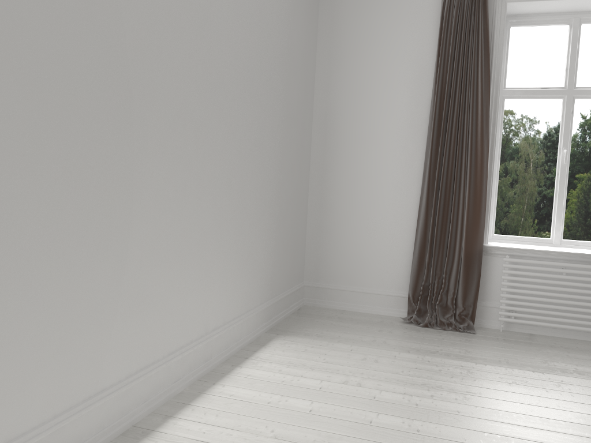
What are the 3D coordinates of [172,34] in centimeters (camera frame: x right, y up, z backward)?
(-55, 84, -230)

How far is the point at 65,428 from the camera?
1.81 m

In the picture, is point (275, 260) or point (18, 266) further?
point (275, 260)

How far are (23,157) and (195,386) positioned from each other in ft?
5.04

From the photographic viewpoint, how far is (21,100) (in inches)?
60.7

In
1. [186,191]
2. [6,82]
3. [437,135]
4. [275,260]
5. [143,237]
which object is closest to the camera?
[6,82]

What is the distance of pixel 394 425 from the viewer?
7.59 ft

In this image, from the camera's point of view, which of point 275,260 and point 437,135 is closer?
point 275,260

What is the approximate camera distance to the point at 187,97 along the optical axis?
8.09 feet

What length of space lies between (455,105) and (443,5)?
2.65 ft

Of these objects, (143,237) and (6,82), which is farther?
(143,237)

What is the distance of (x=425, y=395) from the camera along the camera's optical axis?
2.68m

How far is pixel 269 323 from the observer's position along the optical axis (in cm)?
379

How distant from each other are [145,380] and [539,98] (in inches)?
150

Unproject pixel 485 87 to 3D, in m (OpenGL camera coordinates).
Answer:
(1.49, 1.05, -4.01)

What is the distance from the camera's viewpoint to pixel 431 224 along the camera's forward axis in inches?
164

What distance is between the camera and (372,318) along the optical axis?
4.29m

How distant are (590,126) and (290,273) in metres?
2.75

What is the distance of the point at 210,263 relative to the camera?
2831 millimetres

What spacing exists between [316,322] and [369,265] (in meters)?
0.75

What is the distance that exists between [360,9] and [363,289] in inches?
95.0

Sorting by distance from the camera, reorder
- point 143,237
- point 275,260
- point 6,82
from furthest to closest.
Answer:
point 275,260, point 143,237, point 6,82

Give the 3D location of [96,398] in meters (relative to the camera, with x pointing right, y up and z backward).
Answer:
(-0.76, -0.68, -1.96)
